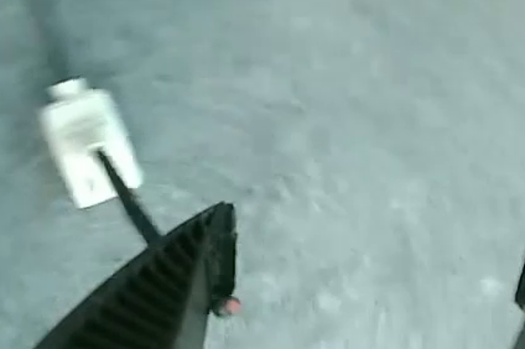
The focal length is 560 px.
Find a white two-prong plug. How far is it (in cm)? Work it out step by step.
Position in the image: (82, 125)
Endpoints: (63, 82), (112, 197)
Size in the image = √((112 − 63)² + (197 − 82)²) = 125 px
Actual size ≈ 5.8 cm
Distance from the camera = focal length × actual size ÷ size in the image = 560 × 5.8 ÷ 125 = 26.0 cm
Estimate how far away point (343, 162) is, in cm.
30.5
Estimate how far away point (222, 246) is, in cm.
11.7
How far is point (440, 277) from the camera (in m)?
0.330
